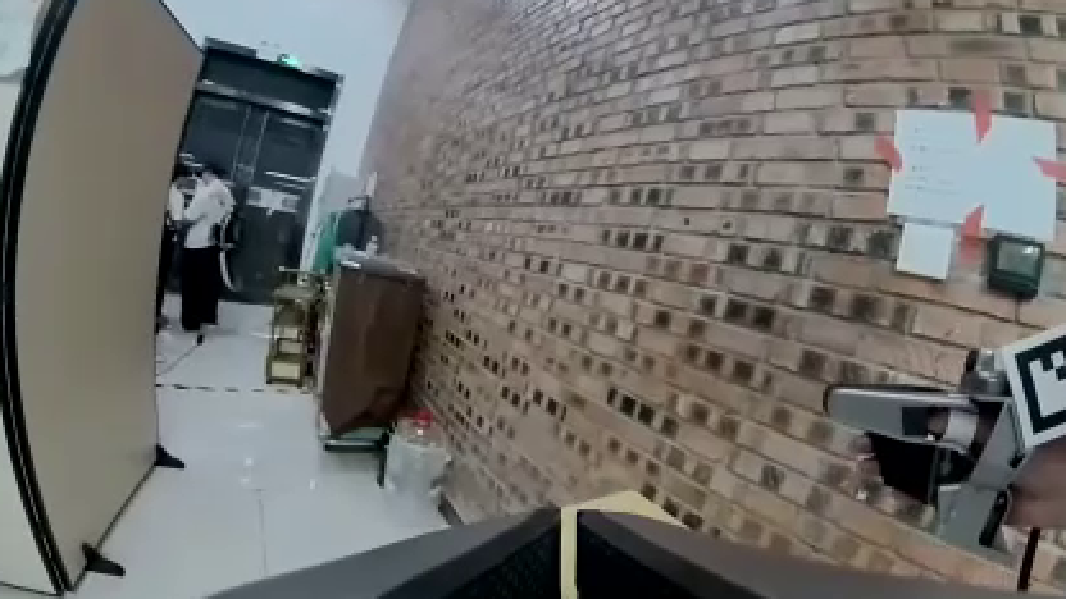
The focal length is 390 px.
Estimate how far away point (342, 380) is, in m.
1.766
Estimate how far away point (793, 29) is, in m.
0.691
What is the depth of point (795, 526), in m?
0.631
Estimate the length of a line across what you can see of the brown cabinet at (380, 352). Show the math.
Physical span ≈ 47.7 cm
Edge pixels: (322, 343), (416, 359)
Span in the image = √((416 - 322)² + (359 - 343)²) = 95 px
